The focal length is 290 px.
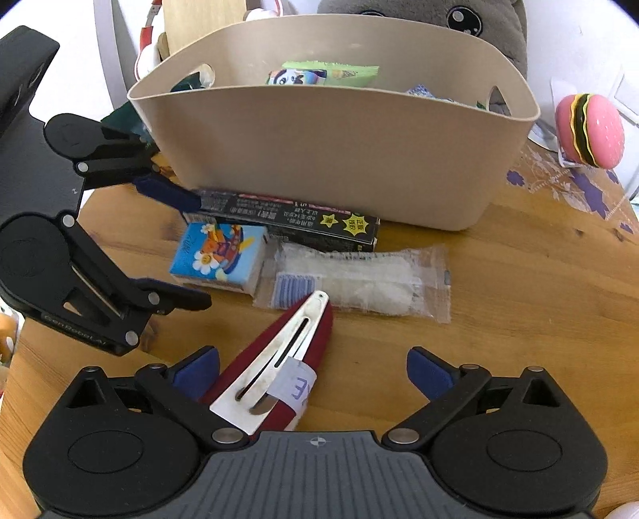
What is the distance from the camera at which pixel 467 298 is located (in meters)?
0.19

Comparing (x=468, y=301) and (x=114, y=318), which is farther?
(x=468, y=301)

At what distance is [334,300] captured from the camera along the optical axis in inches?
7.38

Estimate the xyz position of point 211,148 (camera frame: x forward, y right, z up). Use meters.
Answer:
(0.184, -0.070, 0.086)

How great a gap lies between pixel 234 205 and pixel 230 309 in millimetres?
75

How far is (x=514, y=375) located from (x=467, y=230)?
0.379 feet

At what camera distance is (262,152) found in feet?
0.60

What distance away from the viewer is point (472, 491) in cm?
3.7

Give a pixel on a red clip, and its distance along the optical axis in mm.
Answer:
(279, 367), 139 mm

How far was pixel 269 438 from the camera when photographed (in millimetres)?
56

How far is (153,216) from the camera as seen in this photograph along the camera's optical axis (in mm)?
254

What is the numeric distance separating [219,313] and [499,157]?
202 millimetres

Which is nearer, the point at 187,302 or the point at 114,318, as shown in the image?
the point at 114,318

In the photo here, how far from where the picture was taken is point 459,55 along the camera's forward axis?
20.7 cm

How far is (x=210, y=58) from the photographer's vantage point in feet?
0.79

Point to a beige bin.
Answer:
[339, 159]

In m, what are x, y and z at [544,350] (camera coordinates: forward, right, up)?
(0.162, 0.163, -0.053)

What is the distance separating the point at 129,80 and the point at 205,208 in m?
0.38

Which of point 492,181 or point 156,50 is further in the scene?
point 156,50
